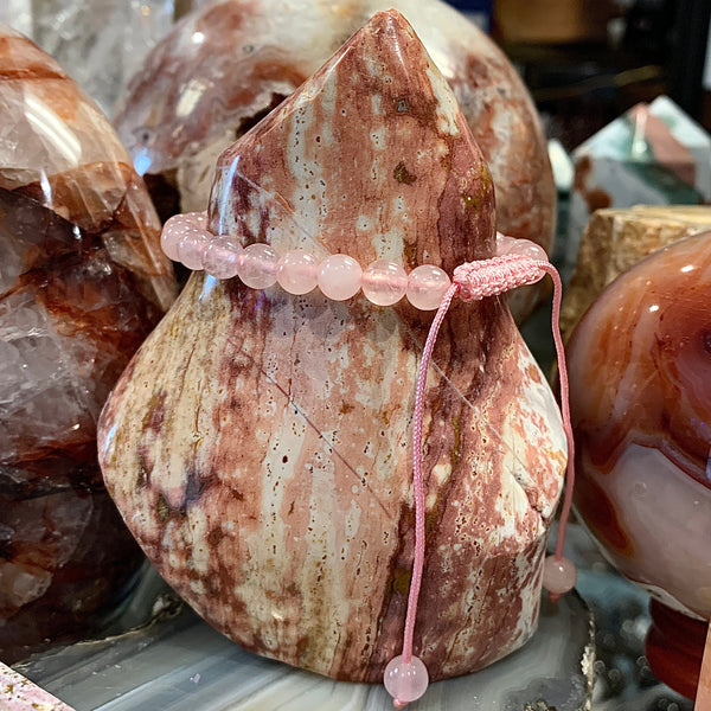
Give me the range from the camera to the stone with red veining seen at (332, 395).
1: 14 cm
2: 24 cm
2
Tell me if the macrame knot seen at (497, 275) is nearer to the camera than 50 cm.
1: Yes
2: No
1
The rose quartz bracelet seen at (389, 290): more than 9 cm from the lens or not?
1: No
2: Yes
2
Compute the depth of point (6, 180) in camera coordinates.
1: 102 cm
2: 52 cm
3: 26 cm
3
